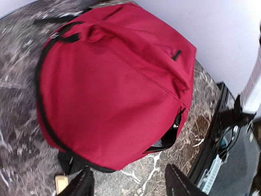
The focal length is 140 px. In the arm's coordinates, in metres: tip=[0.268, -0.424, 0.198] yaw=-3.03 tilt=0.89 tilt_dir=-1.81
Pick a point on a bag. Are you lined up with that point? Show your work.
Bag: at (110, 81)
Going straight down, the gripper lands at: (101, 164)
Gap right in the picture ≈ 0.009 m
Gap up in the picture ≈ 0.127 m
Picture right, in the arm's axes = (cos(yaw), sin(yaw)) = (cos(-3.03), sin(-3.03)) = (-0.994, -0.111)
Picture up, in the arm's axes = (-sin(yaw), cos(yaw)) = (0.111, -0.994)
Move = gap right * picture right + gap up * picture up = 0.009 * (-0.994, -0.111) + 0.127 * (0.111, -0.994) = (0.005, -0.127) m
New position = tip + move = (0.268, -0.424) + (0.005, -0.127) = (0.273, -0.551) m
Distance to move = sqrt(0.005^2 + (-0.127)^2) = 0.127 m
Lined up (within 0.02 m)? 0.127 >= 0.02, so no
